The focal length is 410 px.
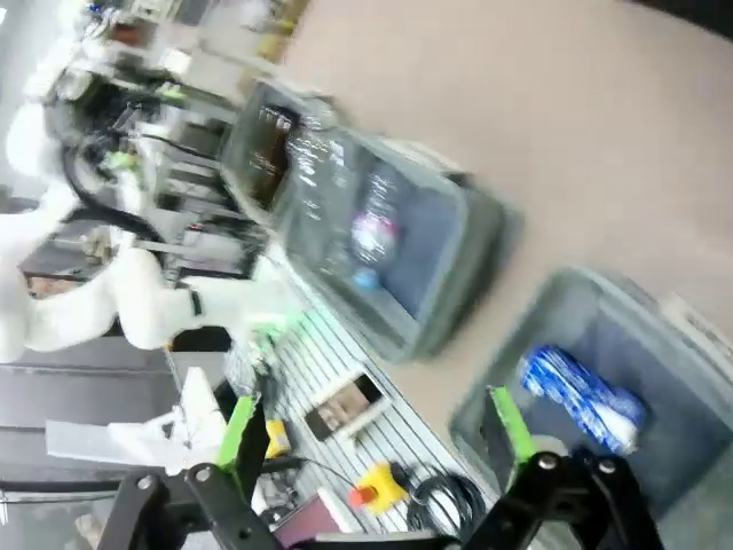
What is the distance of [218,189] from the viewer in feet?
8.031

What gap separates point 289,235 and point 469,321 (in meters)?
0.298

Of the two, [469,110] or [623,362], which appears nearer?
[623,362]

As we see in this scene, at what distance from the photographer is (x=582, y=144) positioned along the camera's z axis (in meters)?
0.394

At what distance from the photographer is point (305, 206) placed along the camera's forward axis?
60.1 cm

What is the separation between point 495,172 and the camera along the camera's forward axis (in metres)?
0.474

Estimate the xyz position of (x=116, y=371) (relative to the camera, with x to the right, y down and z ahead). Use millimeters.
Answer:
(-2179, 772, 3064)

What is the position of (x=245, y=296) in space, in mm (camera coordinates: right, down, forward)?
(-285, 31, 935)

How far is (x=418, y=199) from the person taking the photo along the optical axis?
550 millimetres

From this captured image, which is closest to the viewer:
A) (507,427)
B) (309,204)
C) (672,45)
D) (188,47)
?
(507,427)

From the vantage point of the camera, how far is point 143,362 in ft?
10.841

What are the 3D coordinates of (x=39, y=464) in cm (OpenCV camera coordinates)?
(-230.2, 127.5, 202.6)

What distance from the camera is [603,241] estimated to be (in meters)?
0.377

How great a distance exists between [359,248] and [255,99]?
46.2 cm

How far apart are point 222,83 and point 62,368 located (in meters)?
2.687

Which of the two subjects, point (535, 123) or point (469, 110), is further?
point (469, 110)

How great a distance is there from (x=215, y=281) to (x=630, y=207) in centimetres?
83.4

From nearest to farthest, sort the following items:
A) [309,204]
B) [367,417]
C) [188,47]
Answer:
1. [309,204]
2. [367,417]
3. [188,47]

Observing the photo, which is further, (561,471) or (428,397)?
(428,397)

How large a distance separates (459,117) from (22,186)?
6089 millimetres

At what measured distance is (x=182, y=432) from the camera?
1.116 meters

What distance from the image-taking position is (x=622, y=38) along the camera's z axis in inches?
13.75

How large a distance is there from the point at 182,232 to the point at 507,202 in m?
2.249
